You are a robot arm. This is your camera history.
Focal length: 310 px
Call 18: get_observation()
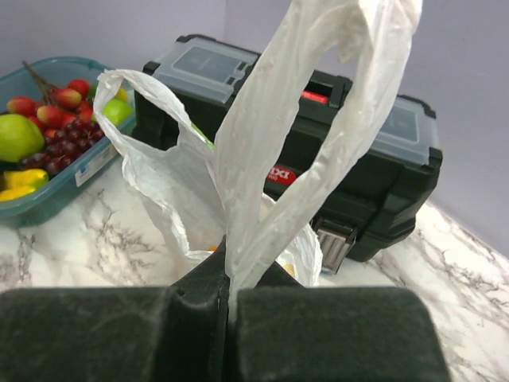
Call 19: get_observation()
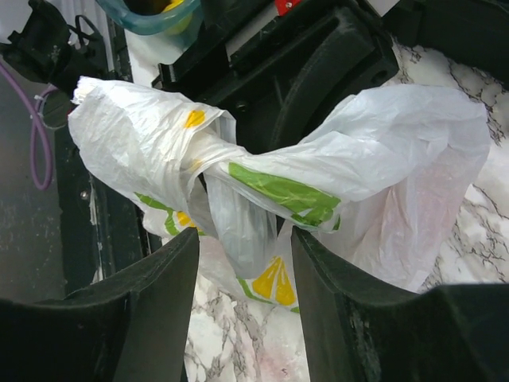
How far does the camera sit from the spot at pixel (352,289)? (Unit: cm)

Around 7.5cm

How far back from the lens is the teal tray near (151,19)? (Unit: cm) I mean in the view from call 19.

Around 37.5cm

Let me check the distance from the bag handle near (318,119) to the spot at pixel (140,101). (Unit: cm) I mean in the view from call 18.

Around 22.5cm

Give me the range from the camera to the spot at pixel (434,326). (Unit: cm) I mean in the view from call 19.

Around 3.5cm

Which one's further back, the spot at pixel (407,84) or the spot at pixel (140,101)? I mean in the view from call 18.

The spot at pixel (407,84)

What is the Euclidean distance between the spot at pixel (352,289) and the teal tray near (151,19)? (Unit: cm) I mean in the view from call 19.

Around 40.9cm

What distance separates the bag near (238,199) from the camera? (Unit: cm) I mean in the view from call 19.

Around 13.7cm

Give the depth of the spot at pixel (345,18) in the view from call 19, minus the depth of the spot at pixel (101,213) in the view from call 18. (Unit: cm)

-38.6cm

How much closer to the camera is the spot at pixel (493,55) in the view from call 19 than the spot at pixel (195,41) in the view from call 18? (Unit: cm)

18.0cm

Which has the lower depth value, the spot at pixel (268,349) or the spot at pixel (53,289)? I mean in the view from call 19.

The spot at pixel (268,349)

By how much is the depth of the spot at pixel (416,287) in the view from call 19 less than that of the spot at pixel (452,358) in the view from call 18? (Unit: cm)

22.2cm

